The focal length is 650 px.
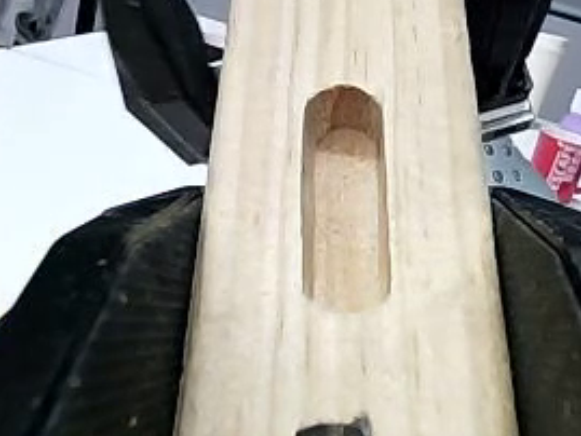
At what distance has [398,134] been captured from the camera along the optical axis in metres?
0.091

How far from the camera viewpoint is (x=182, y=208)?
0.086 metres

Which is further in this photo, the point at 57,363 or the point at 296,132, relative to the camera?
the point at 296,132

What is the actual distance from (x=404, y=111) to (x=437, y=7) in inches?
0.86

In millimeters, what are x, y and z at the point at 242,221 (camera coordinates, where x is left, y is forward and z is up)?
(6, 86, 0)

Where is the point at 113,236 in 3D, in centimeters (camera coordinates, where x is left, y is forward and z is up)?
(1.9, 7.4, -0.2)

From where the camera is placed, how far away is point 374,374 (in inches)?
3.01

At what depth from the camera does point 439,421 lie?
0.242 feet

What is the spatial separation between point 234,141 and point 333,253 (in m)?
0.021

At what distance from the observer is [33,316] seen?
2.56 inches

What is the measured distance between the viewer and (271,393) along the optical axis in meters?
0.077

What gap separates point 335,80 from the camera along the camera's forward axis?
9.6cm

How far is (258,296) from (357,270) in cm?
1.4

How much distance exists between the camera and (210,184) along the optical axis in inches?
3.55

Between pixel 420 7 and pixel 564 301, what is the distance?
5.6 cm

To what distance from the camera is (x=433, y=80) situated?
9.5cm

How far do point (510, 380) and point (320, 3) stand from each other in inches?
2.53

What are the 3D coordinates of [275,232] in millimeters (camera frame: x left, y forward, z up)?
(2, 85, -2)
